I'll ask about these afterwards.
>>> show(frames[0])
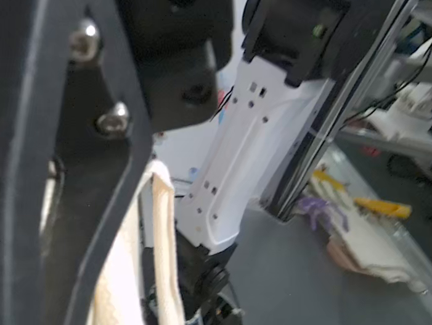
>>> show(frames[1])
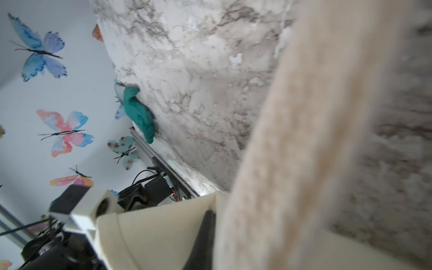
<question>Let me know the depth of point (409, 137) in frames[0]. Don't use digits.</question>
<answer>one hundred forty-six centimetres</answer>
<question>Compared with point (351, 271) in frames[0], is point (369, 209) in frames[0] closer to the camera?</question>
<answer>no</answer>
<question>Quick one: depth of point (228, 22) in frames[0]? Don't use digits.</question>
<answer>nine centimetres</answer>
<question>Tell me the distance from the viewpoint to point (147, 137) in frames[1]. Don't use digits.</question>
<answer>thirty-eight centimetres</answer>
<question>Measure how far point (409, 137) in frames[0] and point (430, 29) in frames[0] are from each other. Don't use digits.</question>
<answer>seventy-six centimetres</answer>
